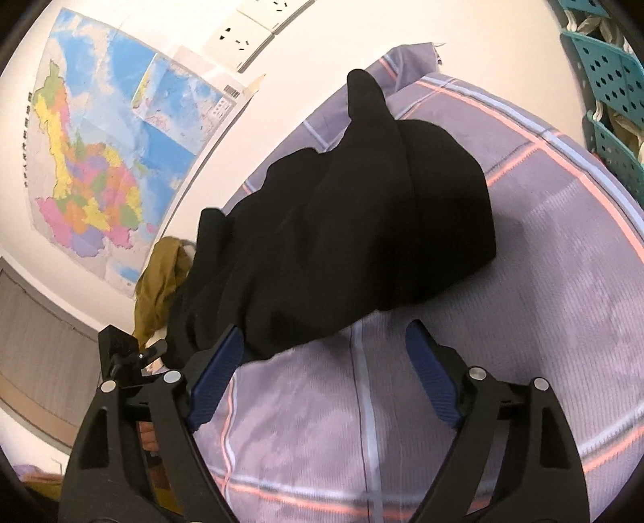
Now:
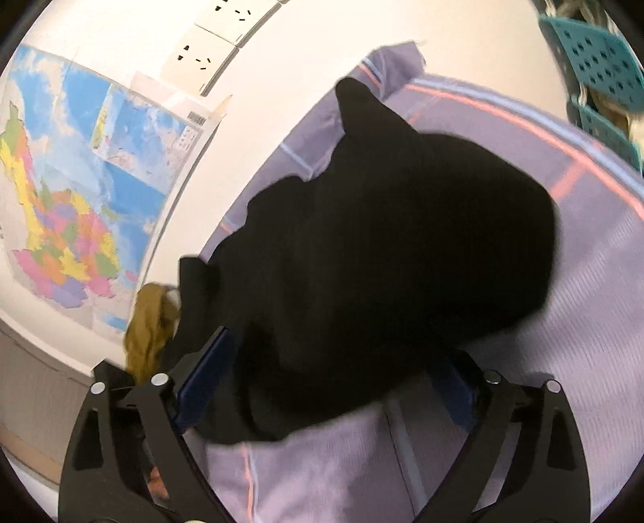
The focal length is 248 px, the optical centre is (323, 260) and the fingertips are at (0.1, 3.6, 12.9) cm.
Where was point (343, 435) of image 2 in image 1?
[315, 350]
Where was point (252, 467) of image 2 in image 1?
[234, 391]
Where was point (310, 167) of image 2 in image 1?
[326, 143]
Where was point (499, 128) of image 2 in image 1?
[476, 119]
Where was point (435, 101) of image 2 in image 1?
[433, 95]
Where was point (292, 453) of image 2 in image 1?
[271, 370]
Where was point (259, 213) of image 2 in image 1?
[275, 179]
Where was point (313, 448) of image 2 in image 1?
[289, 365]
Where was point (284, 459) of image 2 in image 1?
[263, 377]
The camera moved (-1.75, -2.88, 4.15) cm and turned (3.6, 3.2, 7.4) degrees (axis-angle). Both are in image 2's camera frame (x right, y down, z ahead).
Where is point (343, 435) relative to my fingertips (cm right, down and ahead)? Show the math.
In image 1: (315, 350)
Lens distortion: too large to triangulate
Depth by eye ≈ 11.6 cm
Right of the camera ≈ 1.2 cm
Down from the camera ≈ 10.0 cm
From the fingertips = (right, down, depth) − fingertips = (1.2, 10.0, 11.6) − (0.1, 3.6, 12.9) = (1.1, 6.4, -1.3) cm
Between the fingers? no
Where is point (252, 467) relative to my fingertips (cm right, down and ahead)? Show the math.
In image 1: (234, 391)
Lens distortion: too large to triangulate
Depth by eye ≈ 15.4 cm
Right of the camera ≈ -6.3 cm
Down from the camera ≈ 18.2 cm
From the fingertips = (right, down, depth) − fingertips = (-6.3, 18.2, 15.4) − (0.1, 3.6, 12.9) = (-6.4, 14.6, 2.5) cm
Between the fingers? no
